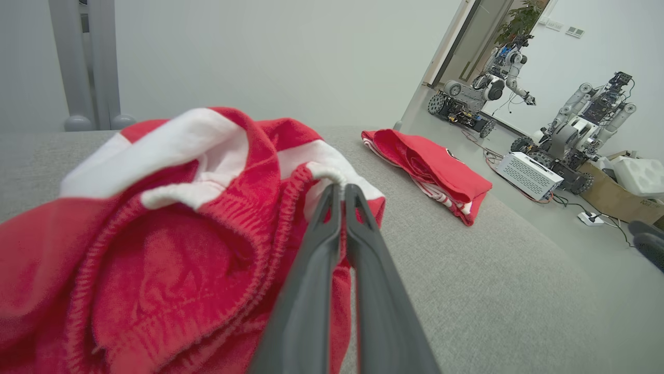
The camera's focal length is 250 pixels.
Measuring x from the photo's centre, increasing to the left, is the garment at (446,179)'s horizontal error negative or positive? negative
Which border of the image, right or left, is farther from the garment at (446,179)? left
